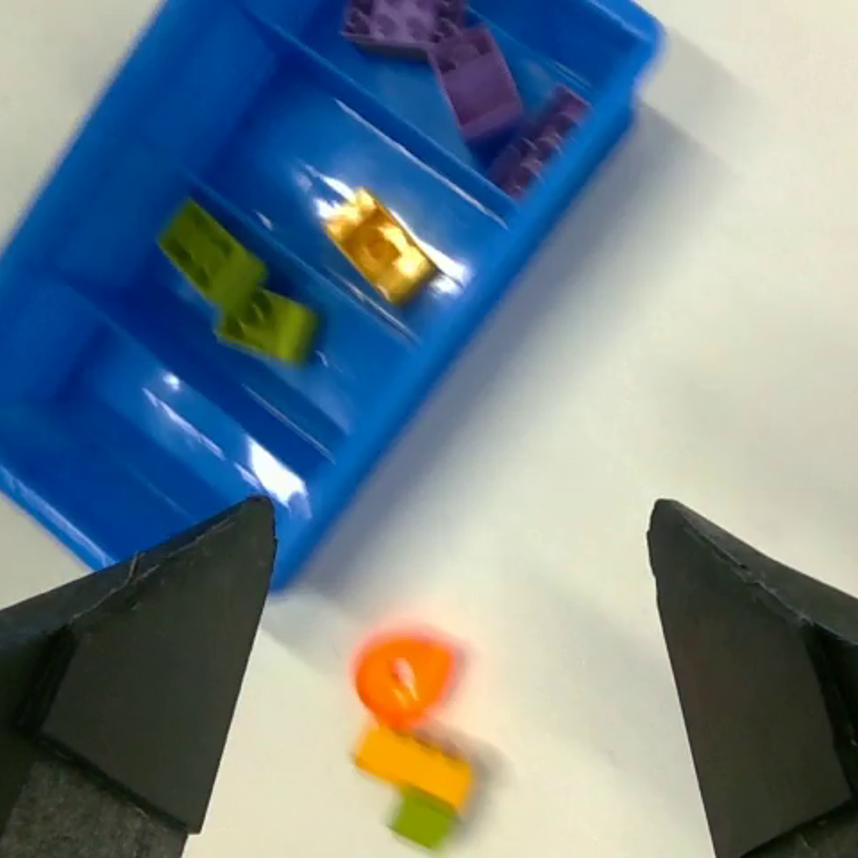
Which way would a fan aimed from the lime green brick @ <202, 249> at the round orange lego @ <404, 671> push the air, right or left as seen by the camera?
right
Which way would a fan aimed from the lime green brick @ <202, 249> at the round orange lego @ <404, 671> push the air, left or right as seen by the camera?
right
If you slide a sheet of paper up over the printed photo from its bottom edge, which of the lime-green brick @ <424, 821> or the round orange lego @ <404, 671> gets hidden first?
the lime-green brick
